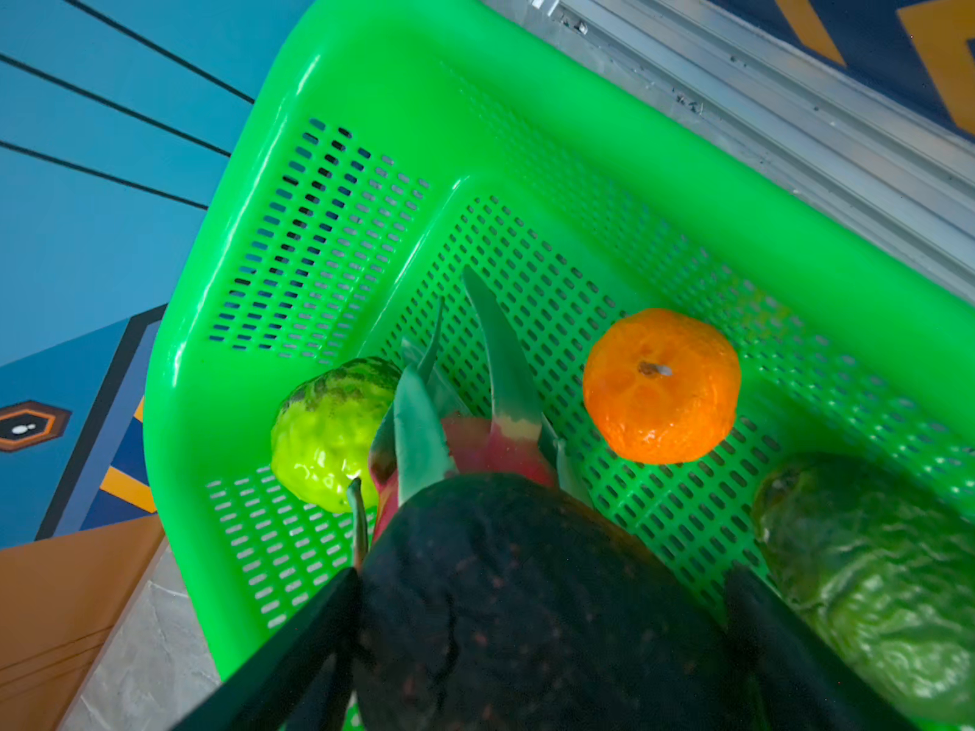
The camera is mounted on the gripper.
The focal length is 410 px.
**Suppose someone nudged the dark green fruit @ <901, 585> closer to the gripper. In the camera's view, would it shift right or left?**
Left

**If the dark green fruit @ <901, 585> is dragged toward the orange @ <662, 376>, which side of the dark green fruit @ <901, 585> leads, right or left?**
Left

**With the camera's rightward direction counted as positive, is the sideways correction the gripper needs to line up with the orange @ <662, 376> positive or negative?**
Positive

